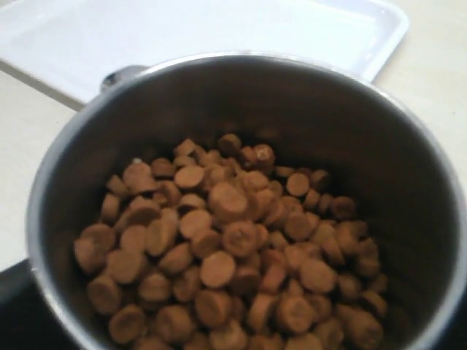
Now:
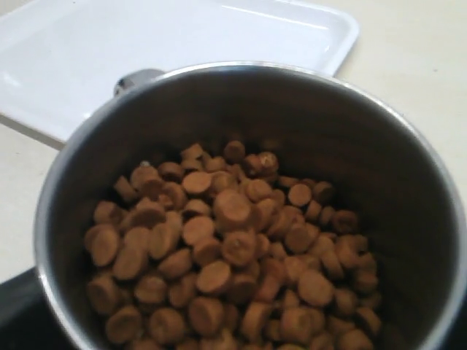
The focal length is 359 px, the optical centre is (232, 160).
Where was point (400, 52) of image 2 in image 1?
[450, 51]
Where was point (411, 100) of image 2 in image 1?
[459, 101]
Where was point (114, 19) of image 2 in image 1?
out of view
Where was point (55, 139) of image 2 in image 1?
hidden
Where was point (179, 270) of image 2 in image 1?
moved
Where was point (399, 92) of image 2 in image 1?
[447, 91]
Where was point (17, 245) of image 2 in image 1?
hidden
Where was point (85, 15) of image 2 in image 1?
out of view
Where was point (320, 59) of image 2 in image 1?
[366, 52]
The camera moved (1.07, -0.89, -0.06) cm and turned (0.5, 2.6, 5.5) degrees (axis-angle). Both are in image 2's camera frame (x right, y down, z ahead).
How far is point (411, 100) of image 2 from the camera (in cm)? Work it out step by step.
Same point in image 1: (459, 101)
Lens distortion: small
Corrected for the turn = (459, 101) rotated by (-0.5, -2.6, -5.5) degrees = (430, 86)
Shift in x = 430 - 411 = 19 px
Pixels from centre = 430 - 232 = 198 px
Depth = (focal length × move right - pixels from centre × move ahead) / shift = (359 × 1.07 - 198 × (-0.06)) / 19 = (384.13 - (-11.88)) / 19 = 396.01 / 19 = 20.8 cm
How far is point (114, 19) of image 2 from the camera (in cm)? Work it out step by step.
Same point in image 1: out of view, so can't triangulate
Estimated depth ≈ 29.2 cm
